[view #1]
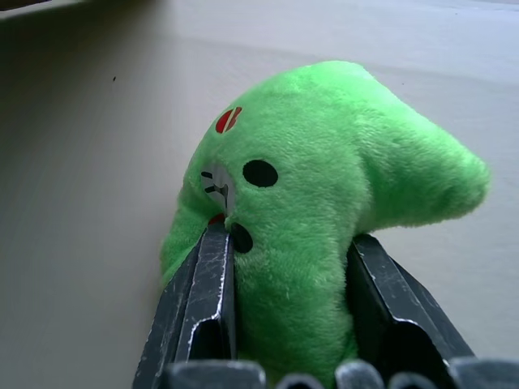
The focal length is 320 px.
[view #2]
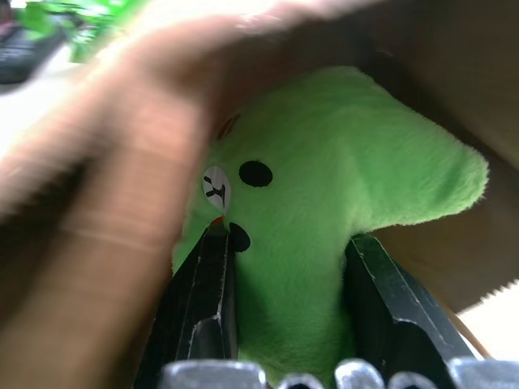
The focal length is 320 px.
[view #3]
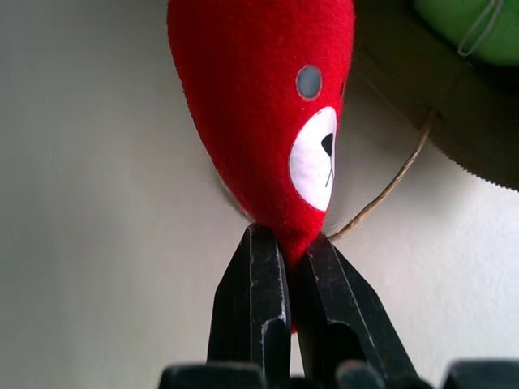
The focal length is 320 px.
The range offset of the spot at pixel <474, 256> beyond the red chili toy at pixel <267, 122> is 8.3 cm.
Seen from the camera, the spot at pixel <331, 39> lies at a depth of 6.2 cm.
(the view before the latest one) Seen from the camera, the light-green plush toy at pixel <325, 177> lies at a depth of 7.5 cm.
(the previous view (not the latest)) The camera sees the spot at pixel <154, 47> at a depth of 8.2 cm.
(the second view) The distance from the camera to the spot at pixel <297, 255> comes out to 7.6 cm.
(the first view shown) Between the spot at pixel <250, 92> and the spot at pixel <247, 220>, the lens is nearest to the spot at pixel <247, 220>.
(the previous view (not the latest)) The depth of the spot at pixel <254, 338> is 8.0 cm.
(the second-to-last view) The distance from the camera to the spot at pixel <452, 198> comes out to 7.7 cm.
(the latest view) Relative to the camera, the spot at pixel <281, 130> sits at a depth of 6.3 cm.
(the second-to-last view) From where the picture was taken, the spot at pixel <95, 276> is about 7.4 cm away.
